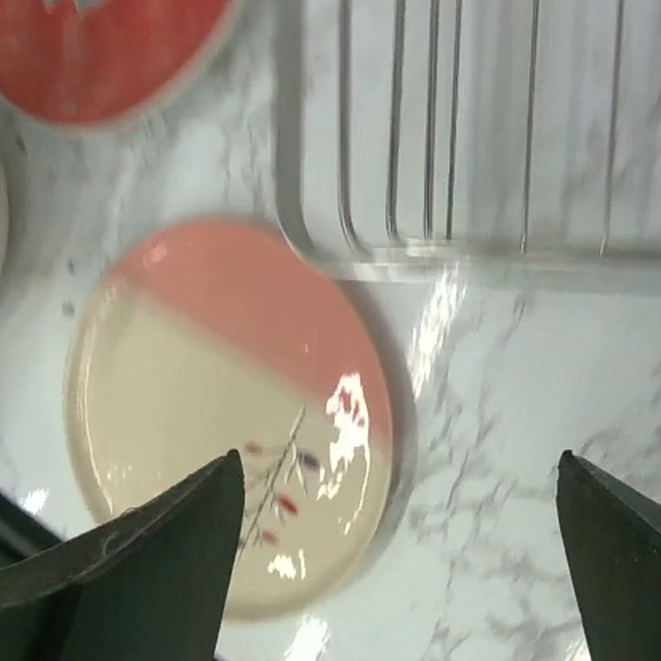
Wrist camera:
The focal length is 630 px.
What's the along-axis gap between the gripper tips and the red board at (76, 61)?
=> ~268 mm.
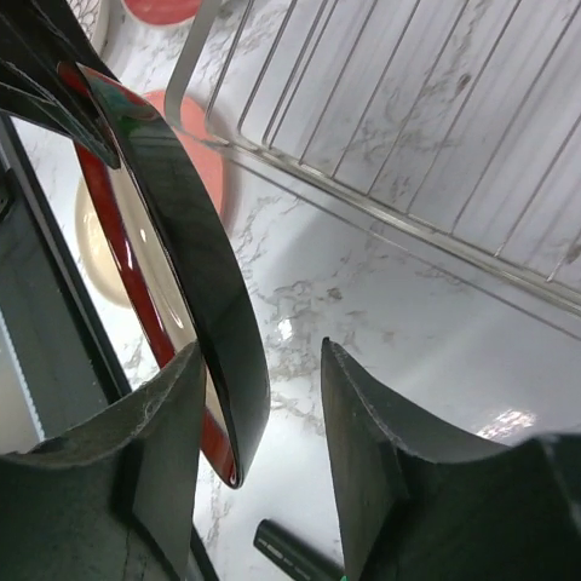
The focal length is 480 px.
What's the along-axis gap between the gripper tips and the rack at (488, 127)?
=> ~186 mm.
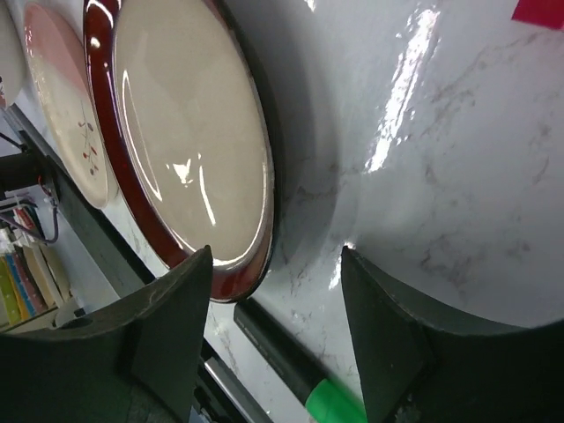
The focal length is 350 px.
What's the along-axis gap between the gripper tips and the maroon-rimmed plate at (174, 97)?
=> ~113 mm.
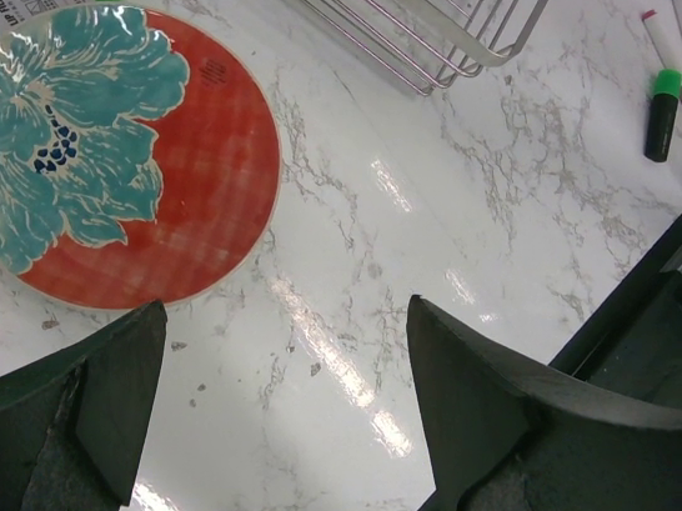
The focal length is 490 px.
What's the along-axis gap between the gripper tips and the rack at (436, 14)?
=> ~244 mm.
